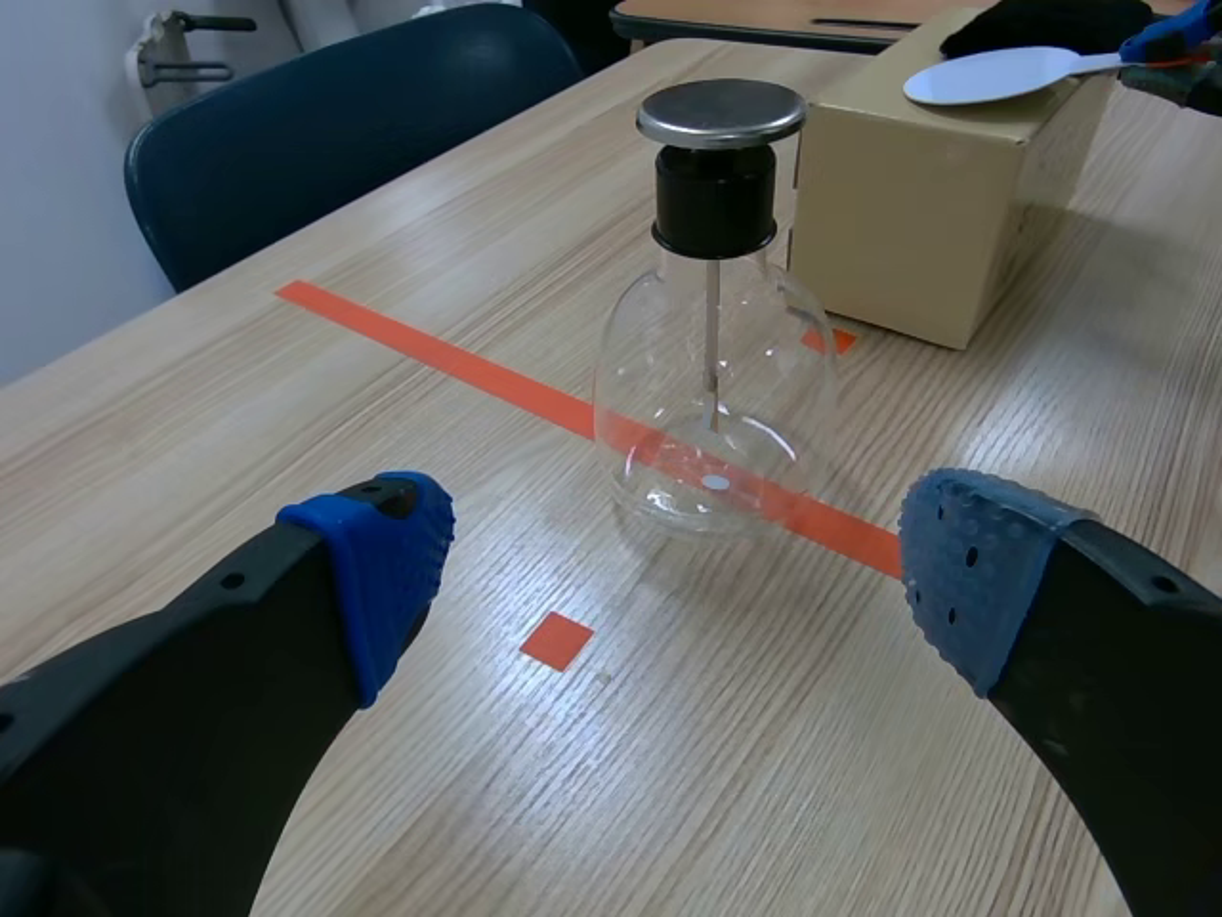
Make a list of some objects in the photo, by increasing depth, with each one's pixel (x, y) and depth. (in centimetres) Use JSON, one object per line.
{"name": "glass jar", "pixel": [715, 392], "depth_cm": 25.5}
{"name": "orange tape strip", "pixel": [558, 639], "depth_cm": 27.7}
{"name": "orange tape strip", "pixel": [862, 541], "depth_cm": 29.3}
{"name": "white spatula", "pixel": [995, 75], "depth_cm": 32.6}
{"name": "cardboard box", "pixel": [911, 218], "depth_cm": 33.9}
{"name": "dark blue chair", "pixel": [226, 174], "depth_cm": 54.1}

